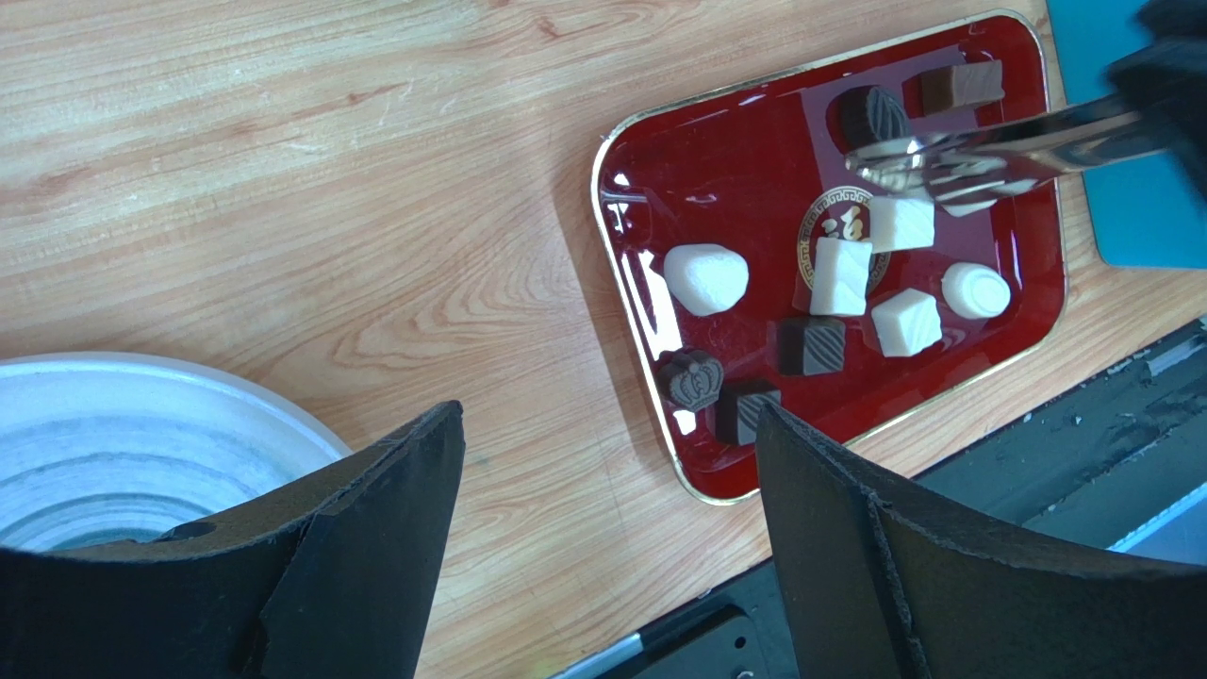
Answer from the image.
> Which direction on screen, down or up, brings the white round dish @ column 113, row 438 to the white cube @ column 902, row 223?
up
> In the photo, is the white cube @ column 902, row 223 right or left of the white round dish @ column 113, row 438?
right
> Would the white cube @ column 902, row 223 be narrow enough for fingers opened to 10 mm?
No
